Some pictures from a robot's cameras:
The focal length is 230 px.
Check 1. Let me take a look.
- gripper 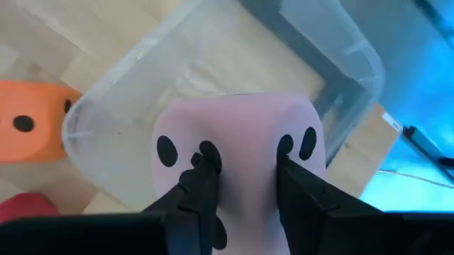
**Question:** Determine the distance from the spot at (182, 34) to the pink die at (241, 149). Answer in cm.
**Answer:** approx. 27.7 cm

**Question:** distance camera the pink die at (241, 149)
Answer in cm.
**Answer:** approx. 8.9 cm

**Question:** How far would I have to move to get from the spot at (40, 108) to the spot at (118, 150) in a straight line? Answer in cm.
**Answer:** approx. 11.0 cm

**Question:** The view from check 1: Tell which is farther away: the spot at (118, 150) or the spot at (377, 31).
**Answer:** the spot at (377, 31)

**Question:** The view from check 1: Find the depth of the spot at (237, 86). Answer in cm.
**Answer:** approx. 34.4 cm

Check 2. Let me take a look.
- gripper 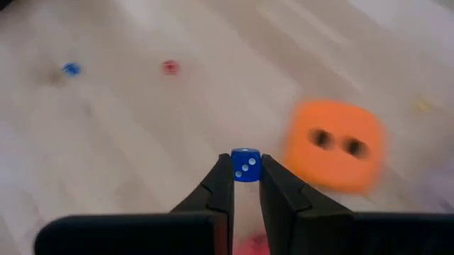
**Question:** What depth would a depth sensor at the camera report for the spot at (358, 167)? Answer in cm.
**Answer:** approx. 19.8 cm

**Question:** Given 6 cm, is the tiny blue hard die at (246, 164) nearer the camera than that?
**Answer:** nope

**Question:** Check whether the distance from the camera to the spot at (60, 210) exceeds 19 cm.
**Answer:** yep

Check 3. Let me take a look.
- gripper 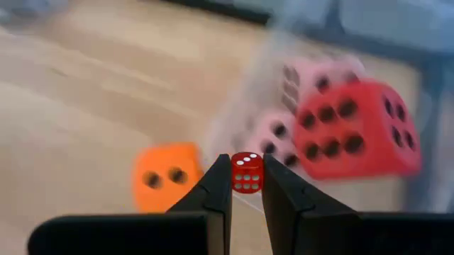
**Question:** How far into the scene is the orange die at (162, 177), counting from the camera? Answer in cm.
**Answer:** approx. 25.7 cm

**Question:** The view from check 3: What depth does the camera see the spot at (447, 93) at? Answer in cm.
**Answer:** approx. 33.8 cm

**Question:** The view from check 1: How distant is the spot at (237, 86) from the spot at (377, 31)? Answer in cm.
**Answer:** approx. 152.9 cm

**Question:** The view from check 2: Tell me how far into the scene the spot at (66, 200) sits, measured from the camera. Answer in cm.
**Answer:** approx. 31.5 cm

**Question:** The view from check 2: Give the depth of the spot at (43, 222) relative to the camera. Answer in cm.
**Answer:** approx. 31.3 cm

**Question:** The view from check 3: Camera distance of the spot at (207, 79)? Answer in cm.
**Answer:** approx. 37.9 cm

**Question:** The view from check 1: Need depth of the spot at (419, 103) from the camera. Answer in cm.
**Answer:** approx. 153.4 cm

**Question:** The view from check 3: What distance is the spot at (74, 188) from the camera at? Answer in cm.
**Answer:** approx. 34.1 cm

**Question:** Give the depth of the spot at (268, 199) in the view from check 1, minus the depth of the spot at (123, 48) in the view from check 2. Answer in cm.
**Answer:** -26.7 cm

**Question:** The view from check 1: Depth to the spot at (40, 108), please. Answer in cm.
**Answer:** approx. 21.7 cm

